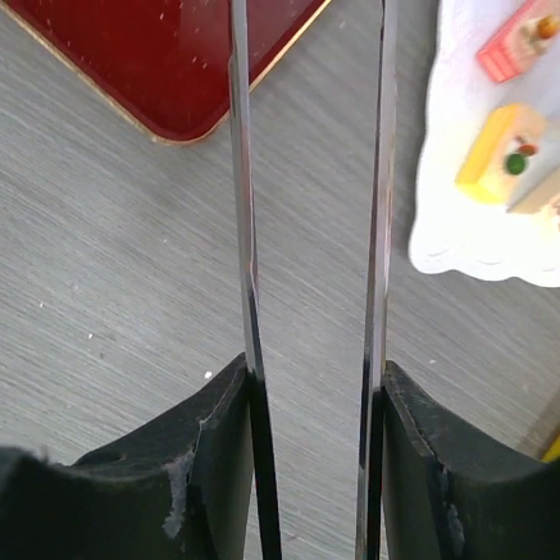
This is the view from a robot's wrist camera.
The dark red tray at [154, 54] lies at roughly 0.301 meters from the camera.
With respect to the gripper tips, the lateral displacement of the dark red tray is 0.102 meters left.
